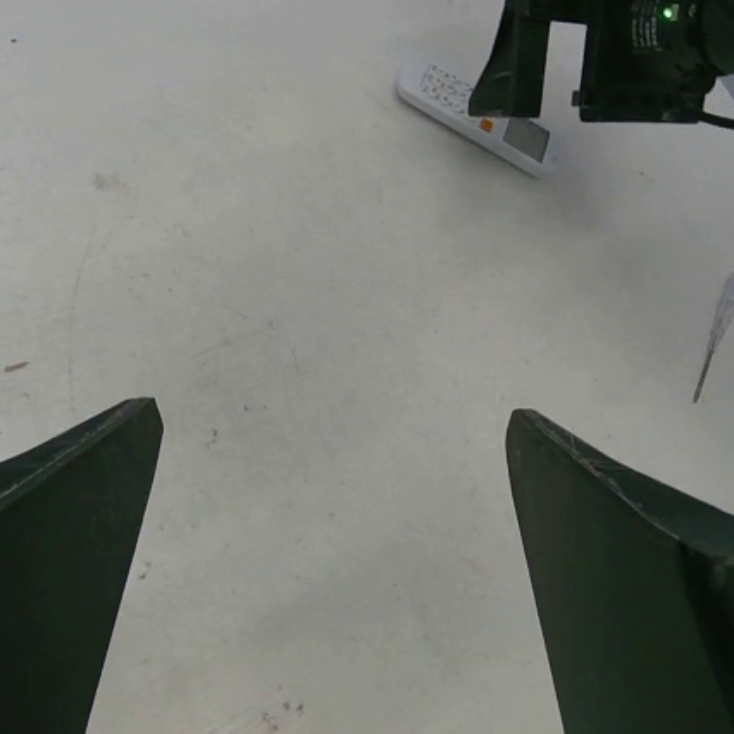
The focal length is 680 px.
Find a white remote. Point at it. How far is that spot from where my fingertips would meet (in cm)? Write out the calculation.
Where the fingertips would meet: at (330, 420), depth ≈ 14.9 cm
White remote: at (431, 88), depth ≈ 51.5 cm
Forward = object depth - fingertip depth = 51.5 - 14.9 = 36.6 cm
Right of the fingertips ≈ 6.5 cm
Down from the fingertips ≈ -21.0 cm
Total distance = √(forward² + right² + down²) = √(36.6² + 6.5² + (-21.0)²) = 42.7 cm
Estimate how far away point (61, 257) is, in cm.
39.5
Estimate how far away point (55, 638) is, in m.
0.10
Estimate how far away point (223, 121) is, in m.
0.47
